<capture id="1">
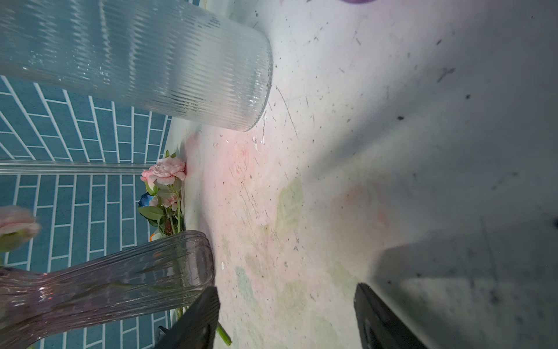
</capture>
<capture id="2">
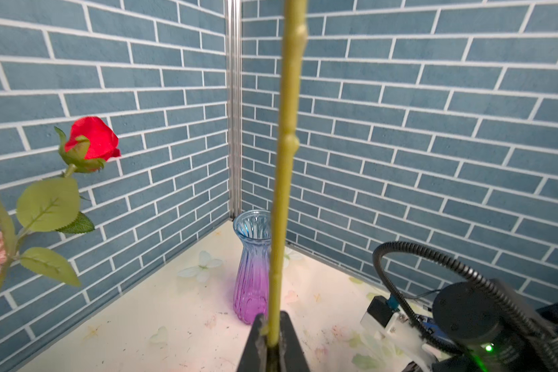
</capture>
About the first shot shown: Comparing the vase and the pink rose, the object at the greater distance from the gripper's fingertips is the pink rose.
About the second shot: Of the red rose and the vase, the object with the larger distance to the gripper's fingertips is the vase.
